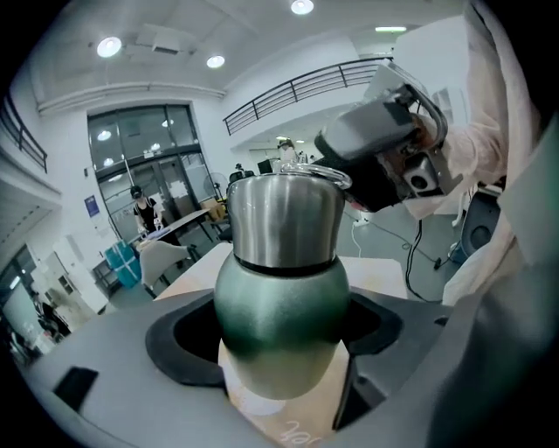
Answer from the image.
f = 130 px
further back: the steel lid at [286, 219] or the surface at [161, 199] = The surface at [161, 199].
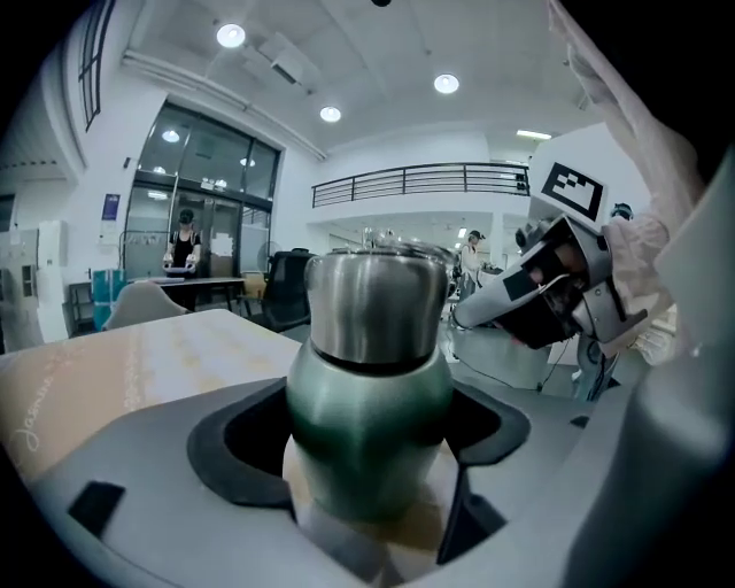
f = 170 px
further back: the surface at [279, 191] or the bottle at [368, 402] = The surface at [279, 191].
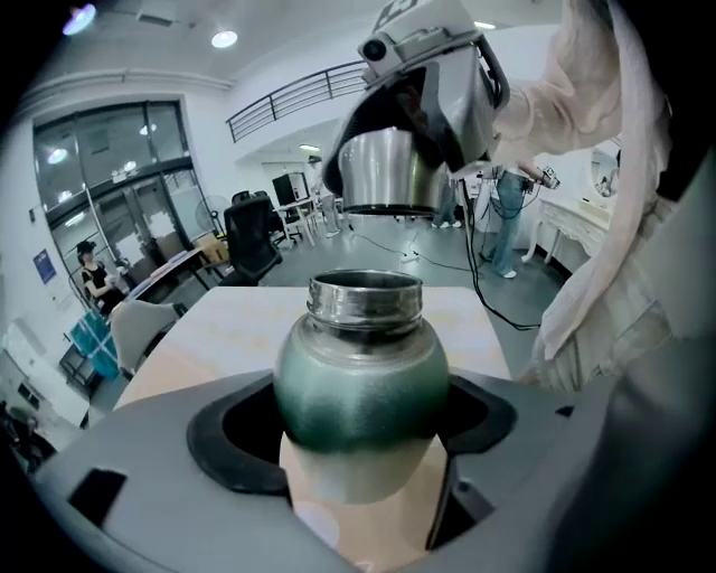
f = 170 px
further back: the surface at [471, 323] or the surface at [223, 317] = The surface at [223, 317].
